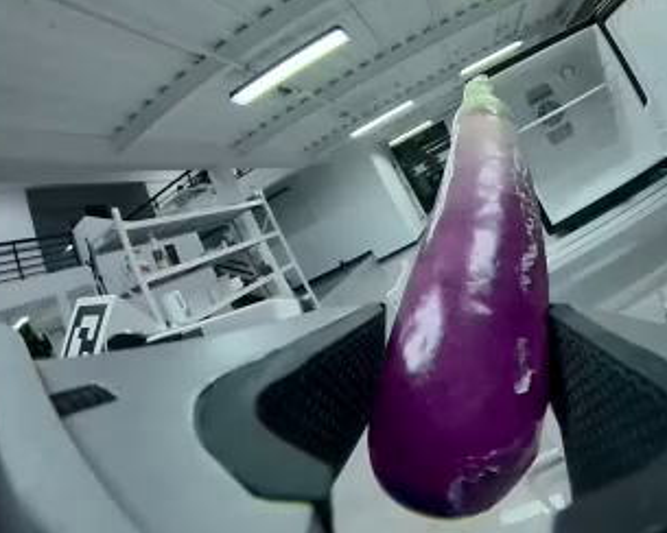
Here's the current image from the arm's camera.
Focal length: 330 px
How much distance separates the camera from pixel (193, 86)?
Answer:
approx. 268.4 cm
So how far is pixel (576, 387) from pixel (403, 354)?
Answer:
approx. 4.6 cm
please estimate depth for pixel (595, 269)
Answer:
approx. 67.8 cm
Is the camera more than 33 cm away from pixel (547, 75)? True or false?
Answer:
true
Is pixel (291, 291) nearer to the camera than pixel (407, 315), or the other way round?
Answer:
pixel (407, 315)
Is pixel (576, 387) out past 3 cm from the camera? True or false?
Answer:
true
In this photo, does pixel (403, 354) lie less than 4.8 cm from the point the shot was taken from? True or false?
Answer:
false
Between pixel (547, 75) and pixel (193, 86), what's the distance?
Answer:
approx. 288.5 cm
